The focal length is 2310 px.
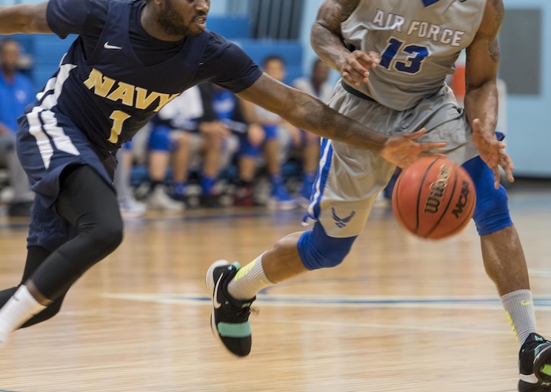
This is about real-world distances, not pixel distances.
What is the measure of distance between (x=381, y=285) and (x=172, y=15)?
618 centimetres

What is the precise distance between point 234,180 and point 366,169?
1683cm

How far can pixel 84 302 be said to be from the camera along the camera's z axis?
40.8 feet

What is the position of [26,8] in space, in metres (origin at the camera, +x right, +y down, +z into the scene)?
(-0.84, -0.63, 7.80)

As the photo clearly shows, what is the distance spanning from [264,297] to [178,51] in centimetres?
514

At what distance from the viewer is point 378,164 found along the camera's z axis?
854 cm

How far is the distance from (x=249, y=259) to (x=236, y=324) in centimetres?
646

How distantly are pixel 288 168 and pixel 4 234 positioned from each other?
7.25 metres

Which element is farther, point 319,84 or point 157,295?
point 319,84

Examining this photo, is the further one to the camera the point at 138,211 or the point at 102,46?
the point at 138,211

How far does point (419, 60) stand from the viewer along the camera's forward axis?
8.30 metres

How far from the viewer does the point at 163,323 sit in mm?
10960

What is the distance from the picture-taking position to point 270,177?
81.4ft

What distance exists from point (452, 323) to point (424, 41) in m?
2.90

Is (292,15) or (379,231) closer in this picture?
(379,231)

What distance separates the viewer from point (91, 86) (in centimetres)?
774

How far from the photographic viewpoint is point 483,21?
8.19 m

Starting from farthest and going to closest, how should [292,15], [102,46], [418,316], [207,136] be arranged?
[292,15]
[207,136]
[418,316]
[102,46]

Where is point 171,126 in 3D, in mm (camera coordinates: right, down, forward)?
(-1050, -706, 23288)

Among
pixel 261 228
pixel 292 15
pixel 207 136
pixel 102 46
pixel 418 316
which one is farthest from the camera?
pixel 292 15

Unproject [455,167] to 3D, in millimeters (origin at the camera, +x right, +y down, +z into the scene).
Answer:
(602, -96, 7735)

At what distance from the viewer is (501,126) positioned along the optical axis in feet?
93.4

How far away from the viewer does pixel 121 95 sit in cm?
771
